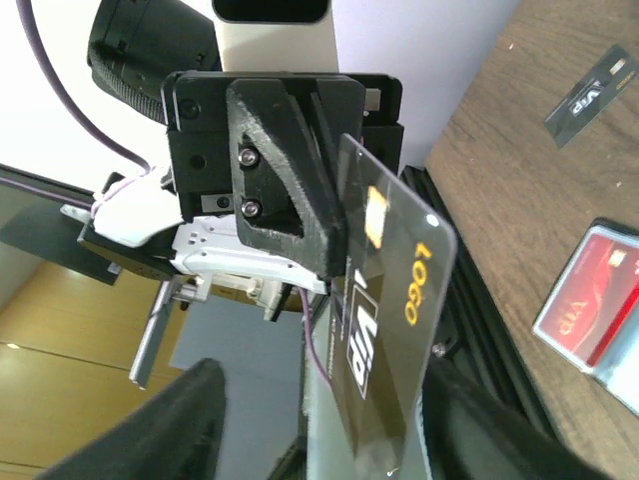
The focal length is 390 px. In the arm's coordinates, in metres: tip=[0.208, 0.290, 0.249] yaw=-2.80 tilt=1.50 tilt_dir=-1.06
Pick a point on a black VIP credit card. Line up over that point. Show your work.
Black VIP credit card: pixel (615, 70)
Spot straight below the gripper: (361, 390)
Gap right in the image ~ 0.107 m
Gap up in the image ~ 0.308 m
Image right, in the arm's axes = (cos(yaw), sin(yaw)) = (cos(-2.80), sin(-2.80)) = (-0.942, -0.335)
Image up, in the arm's axes = (-sin(yaw), cos(yaw)) = (0.335, -0.942)
Move = gap right * image right + gap up * image up = 0.107 * (-0.942, -0.335) + 0.308 * (0.335, -0.942) = (0.002, -0.326) m
New position = tip + move = (0.208, 0.290) + (0.002, -0.326) = (0.210, -0.036) m
Distance to move = sqrt(0.002**2 + (-0.326)**2) = 0.326 m
Lined up before moving (within 0.02 m)? 0.326 >= 0.02, so no
